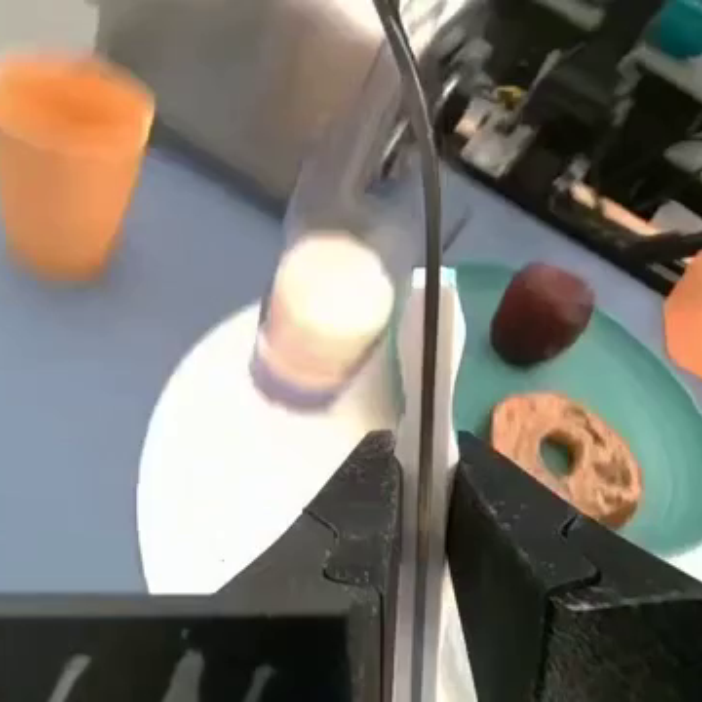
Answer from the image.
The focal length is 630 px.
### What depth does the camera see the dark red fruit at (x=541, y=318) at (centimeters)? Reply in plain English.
Looking through the camera, the dark red fruit at (x=541, y=318) is about 44.4 cm away.

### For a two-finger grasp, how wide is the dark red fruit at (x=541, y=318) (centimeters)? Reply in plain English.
The width across the dark red fruit at (x=541, y=318) works out to 6.0 cm.

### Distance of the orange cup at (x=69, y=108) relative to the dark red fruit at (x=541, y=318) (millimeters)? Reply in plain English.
Measured in 3D, the distance from the dark red fruit at (x=541, y=318) to the orange cup at (x=69, y=108) is 326 mm.

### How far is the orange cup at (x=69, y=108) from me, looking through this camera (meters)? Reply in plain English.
The orange cup at (x=69, y=108) appears at a camera distance of 0.355 m.

